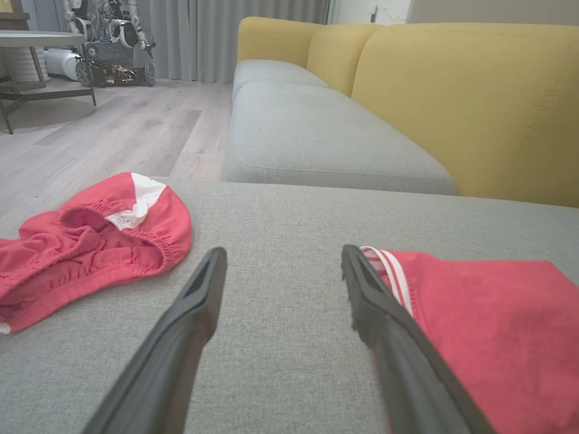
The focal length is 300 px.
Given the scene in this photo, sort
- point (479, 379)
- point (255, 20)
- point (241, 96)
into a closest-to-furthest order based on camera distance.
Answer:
point (479, 379) → point (241, 96) → point (255, 20)

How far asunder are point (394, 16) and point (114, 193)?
2.061 meters

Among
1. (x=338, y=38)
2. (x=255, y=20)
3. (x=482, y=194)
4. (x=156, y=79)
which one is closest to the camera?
(x=482, y=194)

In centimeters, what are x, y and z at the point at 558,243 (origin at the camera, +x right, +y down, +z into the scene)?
(36.7, 3.6, 39.6)

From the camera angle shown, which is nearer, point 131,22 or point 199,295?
point 199,295

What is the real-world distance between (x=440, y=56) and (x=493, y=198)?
0.472m

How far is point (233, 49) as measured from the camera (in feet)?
11.018

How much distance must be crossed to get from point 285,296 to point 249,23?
2.928 meters

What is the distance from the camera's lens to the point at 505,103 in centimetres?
65.7

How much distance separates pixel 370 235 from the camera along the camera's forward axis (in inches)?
14.18

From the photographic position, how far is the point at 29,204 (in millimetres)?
976

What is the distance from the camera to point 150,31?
308.5 cm

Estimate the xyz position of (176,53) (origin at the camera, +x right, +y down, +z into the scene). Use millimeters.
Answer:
(-1257, -1824, 3281)

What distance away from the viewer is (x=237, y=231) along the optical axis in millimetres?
344

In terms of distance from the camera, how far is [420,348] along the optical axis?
6.4cm

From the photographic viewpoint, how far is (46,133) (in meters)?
1.553

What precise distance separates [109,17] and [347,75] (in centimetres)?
251.4

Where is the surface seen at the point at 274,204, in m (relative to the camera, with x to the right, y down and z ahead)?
(-0.021, -0.018, 0.413)

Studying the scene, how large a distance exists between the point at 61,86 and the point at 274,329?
10.835 ft

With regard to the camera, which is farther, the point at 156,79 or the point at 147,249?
the point at 156,79

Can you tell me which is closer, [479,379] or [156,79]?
[479,379]

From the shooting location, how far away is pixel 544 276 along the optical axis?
25.5 centimetres

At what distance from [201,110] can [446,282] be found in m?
2.411
